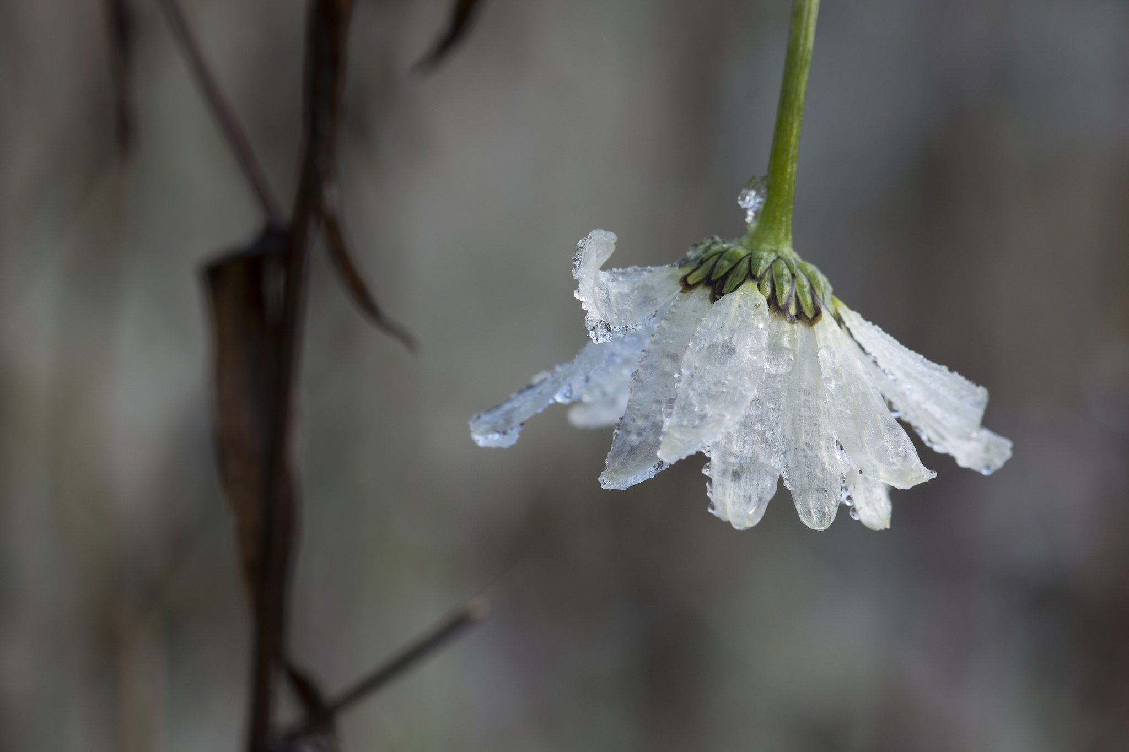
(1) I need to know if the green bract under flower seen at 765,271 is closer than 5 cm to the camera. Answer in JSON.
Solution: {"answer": false}
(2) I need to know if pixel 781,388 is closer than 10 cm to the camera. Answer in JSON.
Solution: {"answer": true}
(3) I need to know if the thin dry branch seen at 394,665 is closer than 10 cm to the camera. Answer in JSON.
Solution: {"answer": true}
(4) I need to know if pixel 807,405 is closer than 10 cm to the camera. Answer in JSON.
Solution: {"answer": true}
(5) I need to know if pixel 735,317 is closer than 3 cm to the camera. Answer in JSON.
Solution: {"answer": false}
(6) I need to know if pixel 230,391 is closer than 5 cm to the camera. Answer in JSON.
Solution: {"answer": false}
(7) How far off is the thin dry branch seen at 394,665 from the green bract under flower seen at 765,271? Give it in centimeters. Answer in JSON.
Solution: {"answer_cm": 4.5}
